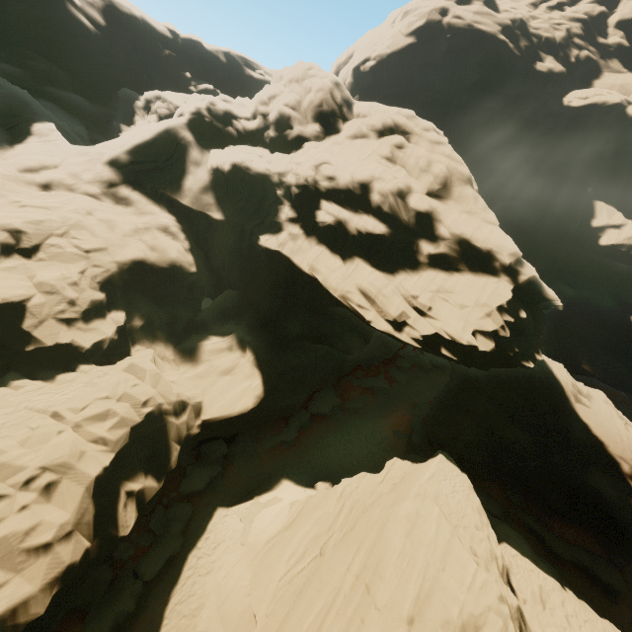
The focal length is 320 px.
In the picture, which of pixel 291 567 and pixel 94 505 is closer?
pixel 94 505

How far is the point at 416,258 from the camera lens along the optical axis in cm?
2262

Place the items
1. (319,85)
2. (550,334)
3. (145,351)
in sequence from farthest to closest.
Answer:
(550,334)
(319,85)
(145,351)

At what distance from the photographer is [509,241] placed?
21688 millimetres

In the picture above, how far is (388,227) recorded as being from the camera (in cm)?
2272

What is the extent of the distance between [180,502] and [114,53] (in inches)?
2017

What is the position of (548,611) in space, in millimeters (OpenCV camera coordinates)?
(10665, 13564, 14492)

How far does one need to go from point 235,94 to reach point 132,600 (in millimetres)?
67811

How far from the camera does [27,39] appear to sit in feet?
110

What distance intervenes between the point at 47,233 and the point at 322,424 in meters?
24.7

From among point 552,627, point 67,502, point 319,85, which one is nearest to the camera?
point 67,502

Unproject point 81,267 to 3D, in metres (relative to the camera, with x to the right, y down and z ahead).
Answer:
(-14.35, -2.99, 19.33)

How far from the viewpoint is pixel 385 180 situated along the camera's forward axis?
933 inches

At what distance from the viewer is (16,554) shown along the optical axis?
11.1 meters

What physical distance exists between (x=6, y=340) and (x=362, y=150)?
2715cm

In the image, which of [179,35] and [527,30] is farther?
[527,30]

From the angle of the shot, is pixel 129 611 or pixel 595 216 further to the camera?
pixel 595 216

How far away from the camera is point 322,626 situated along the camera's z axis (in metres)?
12.4

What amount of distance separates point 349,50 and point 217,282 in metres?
77.9

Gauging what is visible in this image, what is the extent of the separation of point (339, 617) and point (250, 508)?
8.72 meters

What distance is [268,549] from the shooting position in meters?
16.6

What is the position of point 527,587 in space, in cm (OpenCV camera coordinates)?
(993, 1271, 1481)

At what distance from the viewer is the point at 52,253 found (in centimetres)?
1889
